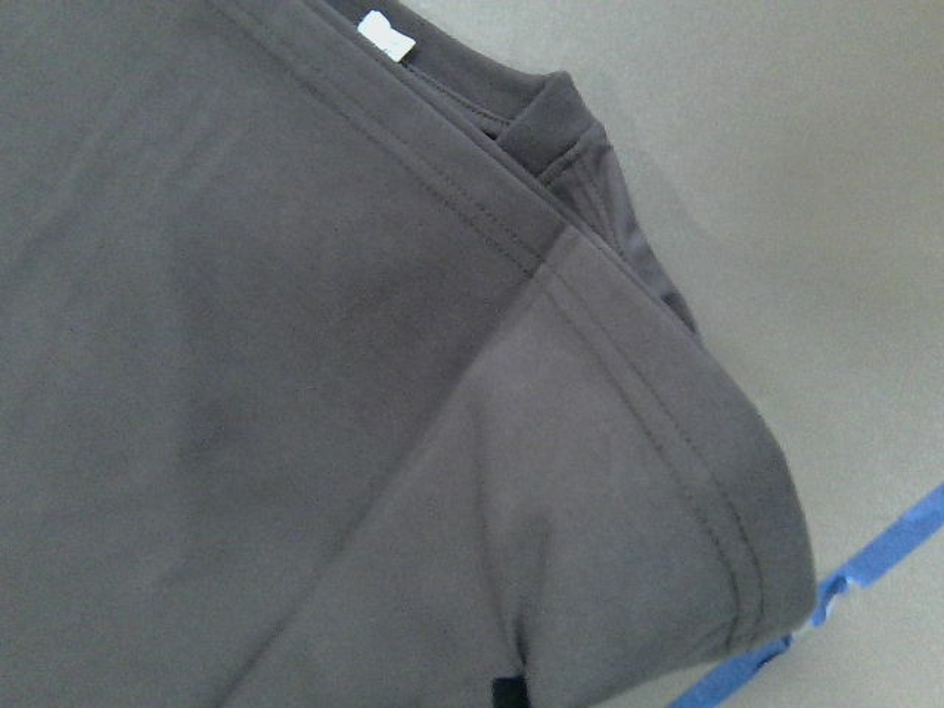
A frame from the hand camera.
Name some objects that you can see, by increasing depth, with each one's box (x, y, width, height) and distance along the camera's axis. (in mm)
blue tape: [668, 484, 276, 224]; 205 mm
gray t-shirt: [0, 0, 814, 708]; 227 mm

